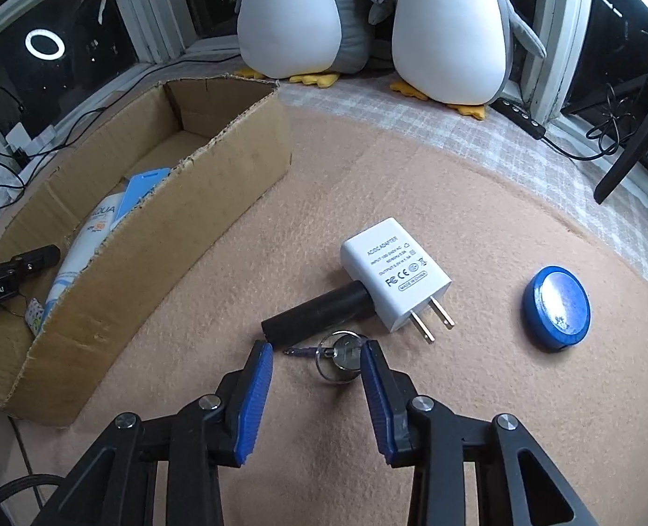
the black cylinder at <318, 314> to the round blue tin at <555, 306> dist (inches)	5.1
range the spot at pixel <284, 42> to the white plug adapter at <394, 271> (inches)	10.8
range to the box at <165, 239> (inches)	5.1
Distance (the spot at pixel <366, 44>, the box at <165, 239>) (inches)	11.4
direct distance the spot at pixel <410, 257>–the spot at pixel <79, 338> (inches)	6.6
